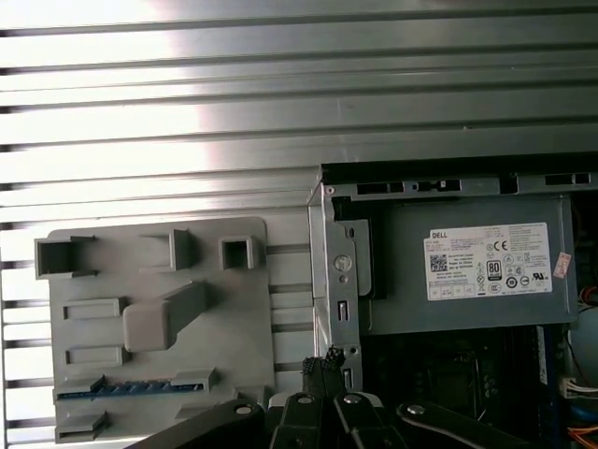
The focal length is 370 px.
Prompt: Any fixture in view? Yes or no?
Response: Yes

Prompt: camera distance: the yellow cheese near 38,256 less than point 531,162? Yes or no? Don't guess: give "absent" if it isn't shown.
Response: absent

